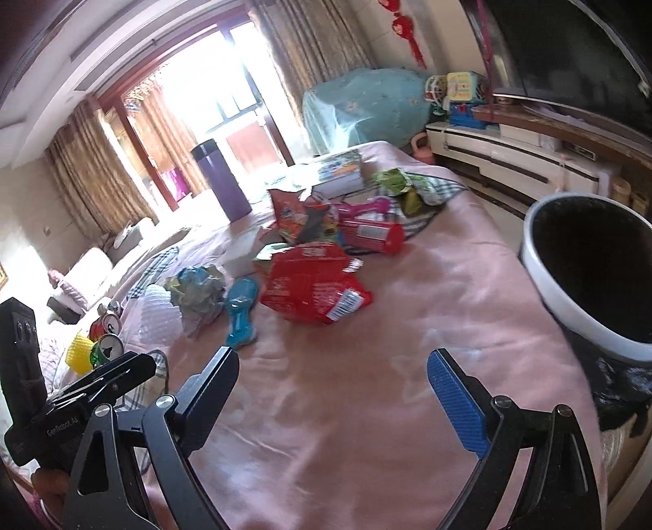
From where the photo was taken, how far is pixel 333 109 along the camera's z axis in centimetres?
150.3

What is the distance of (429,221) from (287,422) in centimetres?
23.9

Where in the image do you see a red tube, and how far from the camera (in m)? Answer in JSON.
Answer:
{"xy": [371, 235], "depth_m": 0.244}

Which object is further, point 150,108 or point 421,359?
point 150,108

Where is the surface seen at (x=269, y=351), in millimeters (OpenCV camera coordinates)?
(-54, 63, 210)

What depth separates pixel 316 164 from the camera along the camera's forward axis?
516 millimetres

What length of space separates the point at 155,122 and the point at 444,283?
13.606 feet

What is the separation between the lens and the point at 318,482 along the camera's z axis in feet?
0.373

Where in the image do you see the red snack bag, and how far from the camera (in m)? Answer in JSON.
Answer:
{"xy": [310, 285], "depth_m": 0.180}

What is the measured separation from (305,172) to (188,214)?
5.035 feet

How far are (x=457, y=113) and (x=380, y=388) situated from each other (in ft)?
5.099

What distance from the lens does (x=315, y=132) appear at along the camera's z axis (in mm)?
1928

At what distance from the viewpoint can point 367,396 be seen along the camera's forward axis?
0.489ft

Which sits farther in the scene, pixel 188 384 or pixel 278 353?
pixel 278 353

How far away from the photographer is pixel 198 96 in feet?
8.159

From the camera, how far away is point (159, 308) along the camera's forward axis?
25.3 centimetres

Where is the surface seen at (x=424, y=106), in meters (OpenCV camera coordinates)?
(0.611, -1.133, 1.267)

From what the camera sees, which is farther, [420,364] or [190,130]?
[190,130]

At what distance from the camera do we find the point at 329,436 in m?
0.136
